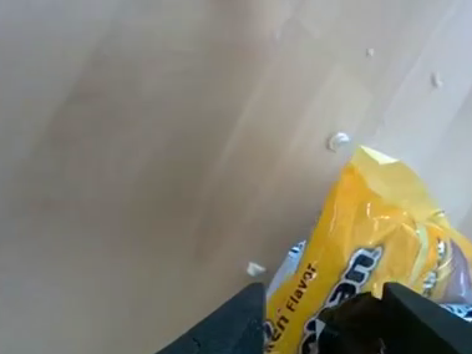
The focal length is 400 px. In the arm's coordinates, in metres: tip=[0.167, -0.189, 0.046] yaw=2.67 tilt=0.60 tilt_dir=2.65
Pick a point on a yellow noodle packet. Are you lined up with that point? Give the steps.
Yellow noodle packet: pixel (363, 268)
Spot straight below the gripper: (322, 297)
Offset right in the picture: about 0.009 m
Offset up in the picture: about 0.008 m
Picture right, in the arm's axes = (cos(yaw), sin(yaw)) = (cos(2.67), sin(2.67)) = (-0.891, 0.454)
Picture up, in the arm's axes = (-sin(yaw), cos(yaw)) = (-0.454, -0.891)
Move = offset right * picture right + offset up * picture up = 0.009 * (-0.891, 0.454) + 0.008 * (-0.454, -0.891) = (-0.012, -0.003) m
New position = tip + move = (0.167, -0.189) + (-0.012, -0.003) = (0.155, -0.192) m
Distance to move = sqrt((-0.012)^2 + (-0.003)^2) = 0.012 m
Lined up (within 0.02 m)? 0.012 < 0.02, so yes
